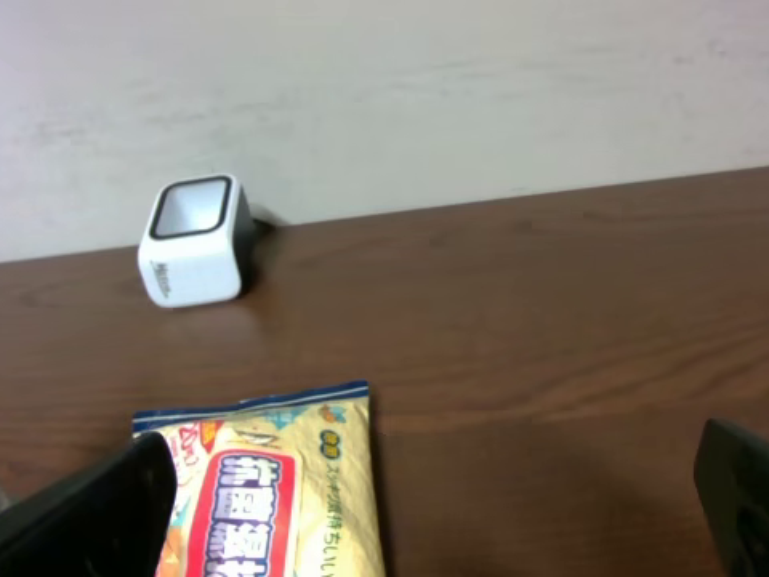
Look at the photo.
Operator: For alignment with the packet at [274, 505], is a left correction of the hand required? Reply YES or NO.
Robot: YES.
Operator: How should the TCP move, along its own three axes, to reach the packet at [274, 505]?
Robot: Left 6.8 cm, down 11.6 cm, forward 9.9 cm.
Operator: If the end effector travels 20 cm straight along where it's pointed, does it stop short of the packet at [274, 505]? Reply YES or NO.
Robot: NO.
